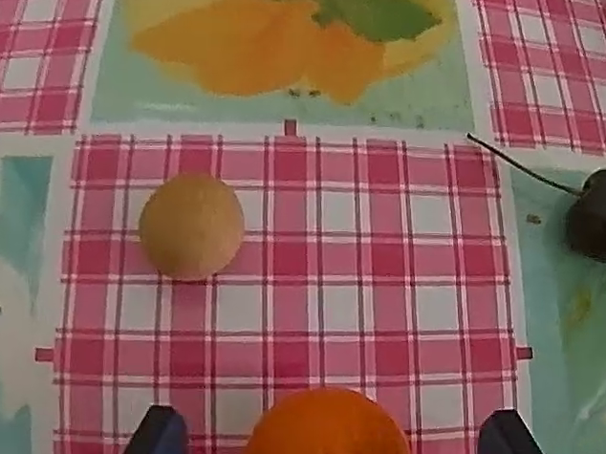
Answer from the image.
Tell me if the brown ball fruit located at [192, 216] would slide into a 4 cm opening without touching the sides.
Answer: Yes
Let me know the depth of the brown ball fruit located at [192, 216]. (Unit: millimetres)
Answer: 133 mm from the camera.
